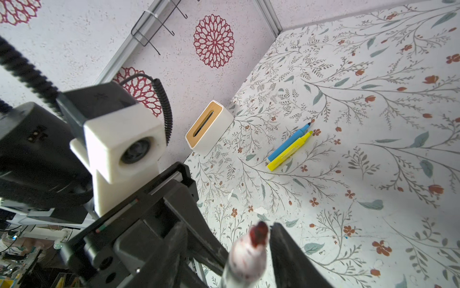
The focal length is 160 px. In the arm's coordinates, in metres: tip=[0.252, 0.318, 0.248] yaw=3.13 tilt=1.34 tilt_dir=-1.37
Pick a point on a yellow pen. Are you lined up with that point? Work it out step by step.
Yellow pen: at (290, 153)
Spot straight below the gripper: (338, 276)
Offset right in the picture ≈ -0.003 m
Offset up in the picture ≈ 0.197 m
Picture right, in the arm's axes = (cos(yaw), sin(yaw)) = (cos(3.13), sin(3.13)) = (-1.000, 0.012)
Picture up, in the arm's axes = (-sin(yaw), cos(yaw)) = (-0.012, -1.000)
Move = offset right × picture right + offset up × picture up = -0.003 × (-1.000, 0.012) + 0.197 × (-0.012, -1.000) = (0.001, -0.197) m
Target = tip + move = (0.252, 0.318) + (0.001, -0.197) = (0.253, 0.121) m
Distance to move = √(0.001² + (-0.197)²) = 0.197 m
Lined up (within 0.02 m)? 0.197 ≥ 0.02, so no
